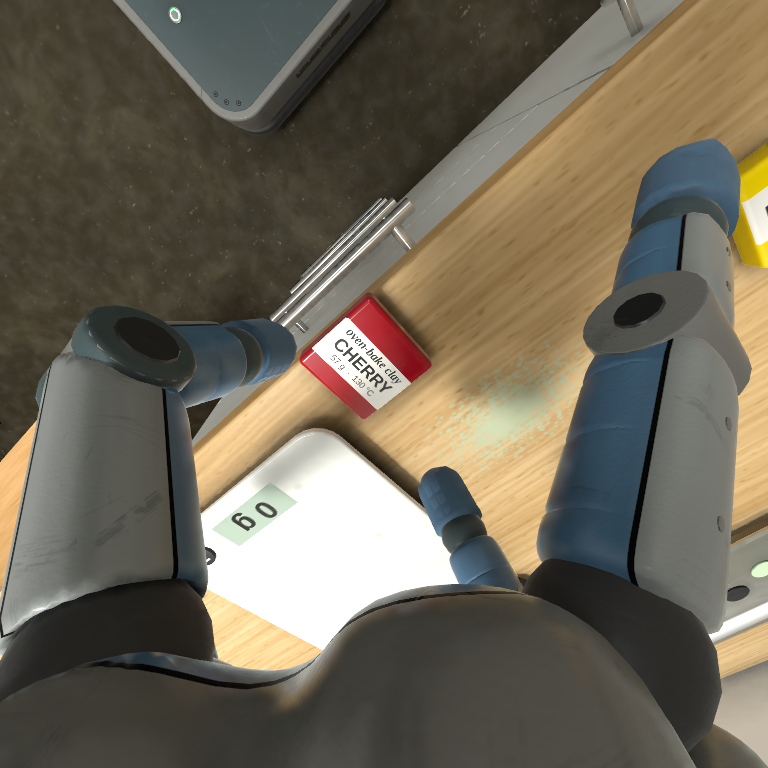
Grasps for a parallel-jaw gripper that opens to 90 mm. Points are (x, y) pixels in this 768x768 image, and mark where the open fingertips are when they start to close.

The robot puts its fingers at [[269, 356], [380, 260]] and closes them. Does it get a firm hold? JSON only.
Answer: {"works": false, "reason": "slips"}

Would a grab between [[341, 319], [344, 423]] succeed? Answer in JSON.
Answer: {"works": false, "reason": "finger_hits_object"}

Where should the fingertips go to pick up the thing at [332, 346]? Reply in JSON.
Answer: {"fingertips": [[319, 394], [417, 312]]}

